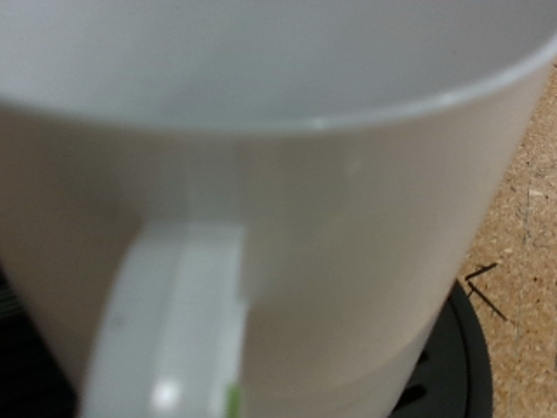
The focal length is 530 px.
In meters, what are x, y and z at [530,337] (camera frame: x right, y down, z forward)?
(0.071, 0.038, 0.158)

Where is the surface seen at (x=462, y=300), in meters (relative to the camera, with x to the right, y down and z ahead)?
(0.041, 0.022, 0.127)

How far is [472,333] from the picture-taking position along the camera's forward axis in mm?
120

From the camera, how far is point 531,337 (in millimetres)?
158

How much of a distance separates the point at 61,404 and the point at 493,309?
4.85 inches

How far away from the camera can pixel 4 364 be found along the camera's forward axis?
0.358 feet

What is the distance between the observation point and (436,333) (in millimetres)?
119

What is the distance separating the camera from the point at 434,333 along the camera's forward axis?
119 millimetres

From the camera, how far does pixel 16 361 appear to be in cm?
11.0

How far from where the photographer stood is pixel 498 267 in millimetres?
177

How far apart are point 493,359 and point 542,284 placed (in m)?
0.04

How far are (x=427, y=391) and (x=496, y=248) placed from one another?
0.09 meters

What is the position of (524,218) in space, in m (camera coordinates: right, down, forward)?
(0.086, 0.004, 0.195)

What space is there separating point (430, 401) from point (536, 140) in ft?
0.52

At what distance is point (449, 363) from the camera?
115mm

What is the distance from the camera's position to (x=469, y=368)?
11.4 centimetres
